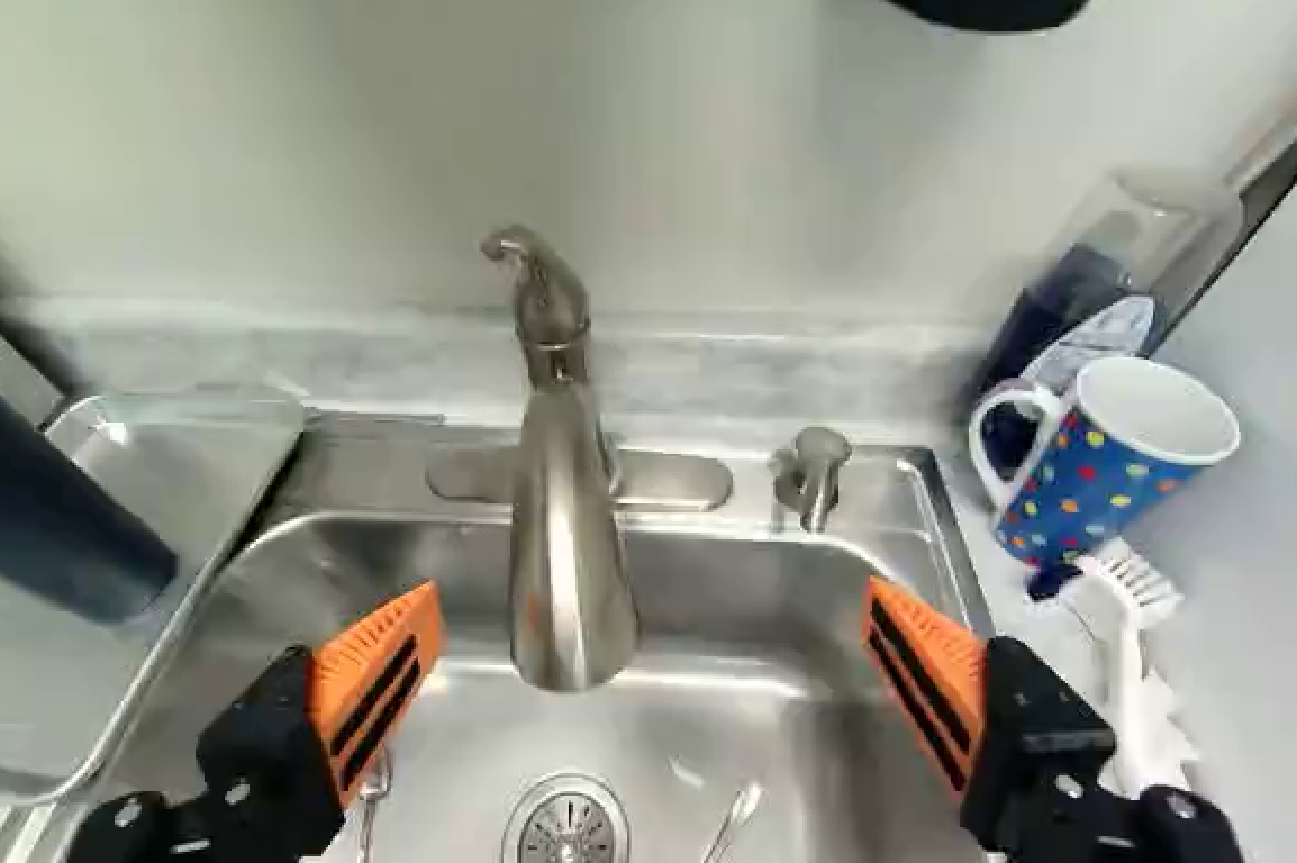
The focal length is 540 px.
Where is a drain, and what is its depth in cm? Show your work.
Pixel: (563, 850)
Edges: (501, 843), (629, 859)
Apparent size = √((629 - 501)² + (859 - 843)²) = 129 px
True size ≈ 11.5 cm
Depth = focal length × true size / apparent size = 540 × 11.5 / 129 = 48.1 cm
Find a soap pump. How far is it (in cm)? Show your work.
Pixel: (817, 473)
Edges: (795, 513), (819, 428)
Apparent size = √((819 - 795)² + (513 - 428)²) = 88 px
True size ≈ 7.3 cm
Depth = focal length × true size / apparent size = 540 × 7.3 / 88 = 44.8 cm
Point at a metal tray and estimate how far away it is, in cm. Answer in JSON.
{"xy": [189, 459], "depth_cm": 47.8}
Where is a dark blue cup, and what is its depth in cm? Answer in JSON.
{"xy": [32, 500], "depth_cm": 30.6}
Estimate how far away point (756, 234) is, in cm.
39.7
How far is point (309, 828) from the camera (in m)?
0.115
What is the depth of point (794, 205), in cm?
37.8
